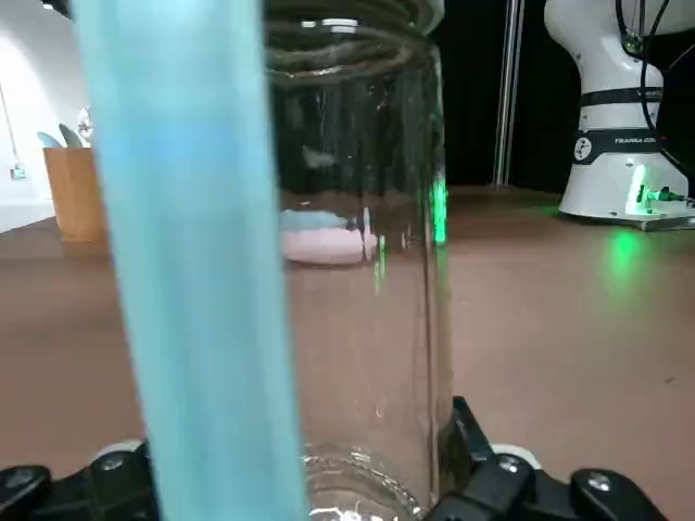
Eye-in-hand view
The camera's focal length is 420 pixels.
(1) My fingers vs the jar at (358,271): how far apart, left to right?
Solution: 1.1 cm right
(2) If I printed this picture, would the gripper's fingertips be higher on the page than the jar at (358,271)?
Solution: no
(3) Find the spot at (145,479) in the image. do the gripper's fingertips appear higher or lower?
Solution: higher
